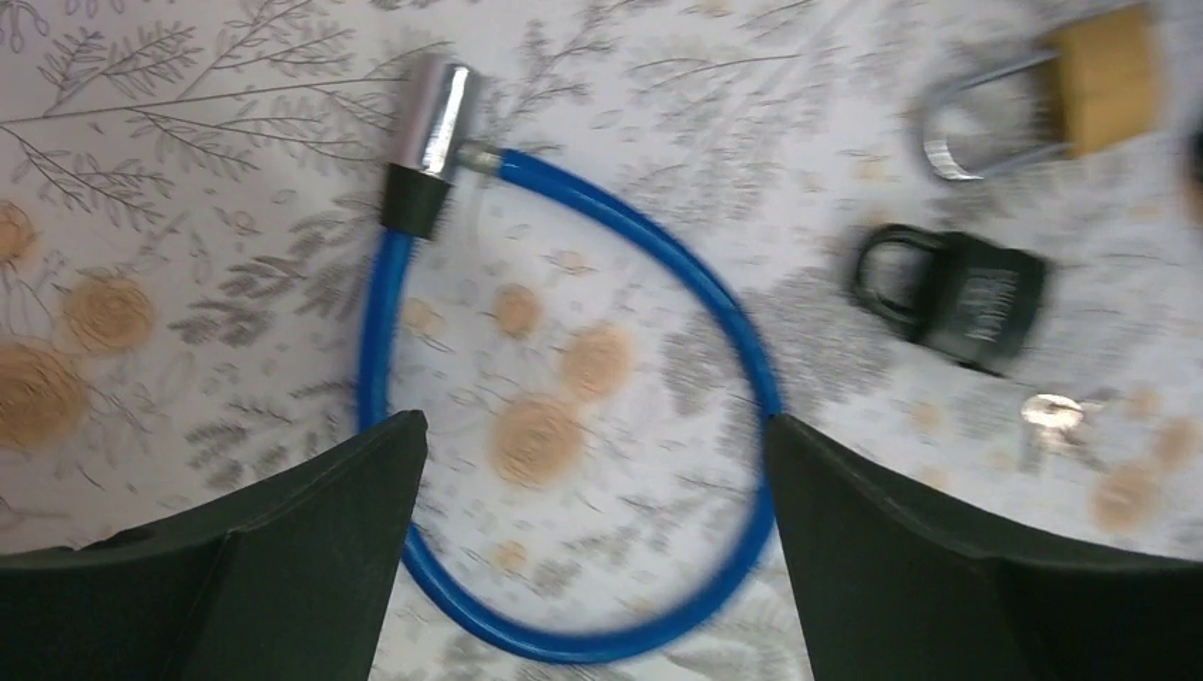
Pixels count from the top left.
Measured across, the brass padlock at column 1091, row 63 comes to 4.8 centimeters.
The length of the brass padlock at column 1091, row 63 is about 10.9 centimeters.
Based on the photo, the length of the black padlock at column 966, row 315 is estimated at 8.2 centimeters.
